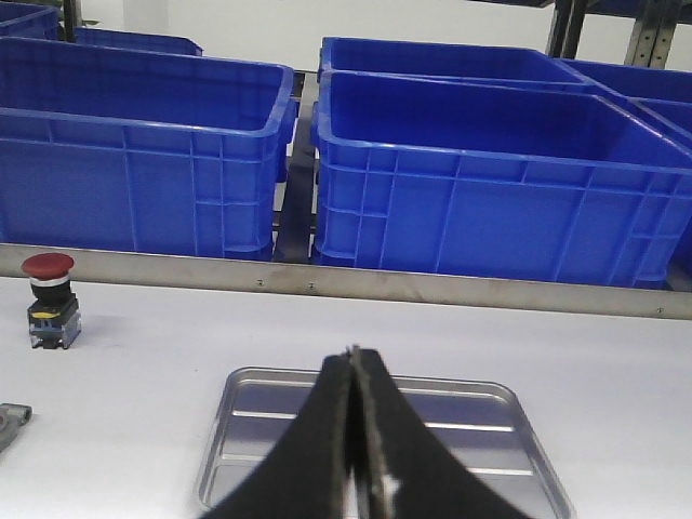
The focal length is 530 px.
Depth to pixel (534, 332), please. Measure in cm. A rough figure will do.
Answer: approx. 57 cm
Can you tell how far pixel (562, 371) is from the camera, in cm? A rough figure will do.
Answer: approx. 51 cm
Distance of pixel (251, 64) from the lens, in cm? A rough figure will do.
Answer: approx. 79 cm
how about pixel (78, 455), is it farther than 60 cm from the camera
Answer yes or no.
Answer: no
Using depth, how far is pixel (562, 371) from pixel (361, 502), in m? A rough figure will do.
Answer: approx. 0.47 m
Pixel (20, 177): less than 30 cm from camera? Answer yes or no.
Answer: no
